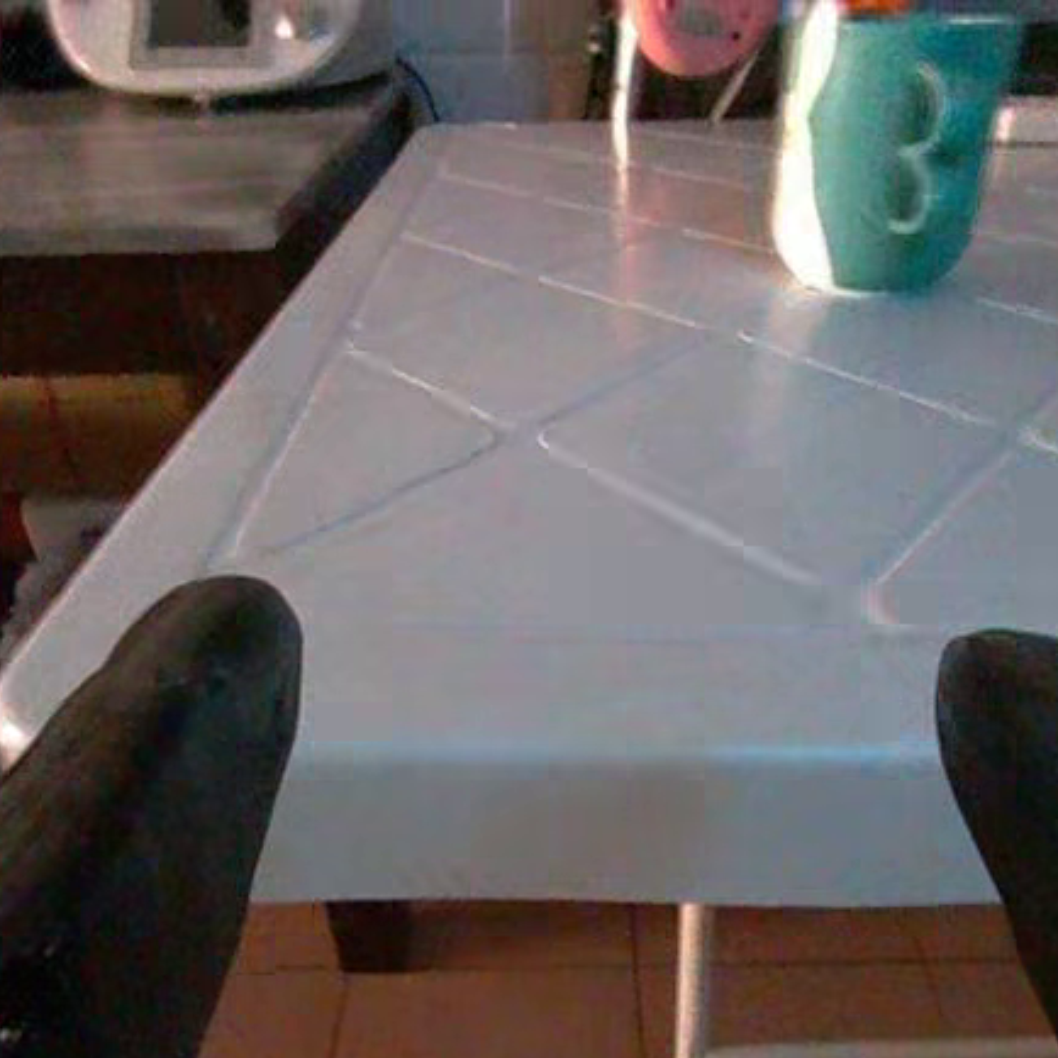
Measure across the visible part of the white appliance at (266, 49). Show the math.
Actual size ≈ 27.7 cm
Edge pixels: (62, 49), (391, 49)
Apparent size = 391 − 62 = 329 px
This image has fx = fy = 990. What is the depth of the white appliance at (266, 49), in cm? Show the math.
Distance = focal length × actual size ÷ apparent size = 990 × 27.7 ÷ 329 = 83.4 cm
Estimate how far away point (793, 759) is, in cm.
15.8
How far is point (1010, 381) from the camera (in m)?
0.296
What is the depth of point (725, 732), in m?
0.163
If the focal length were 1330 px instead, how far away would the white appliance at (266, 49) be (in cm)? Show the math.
Distance = focal length × actual size ÷ apparent size = 1330 × 27.7 ÷ 329 = 112.0 cm
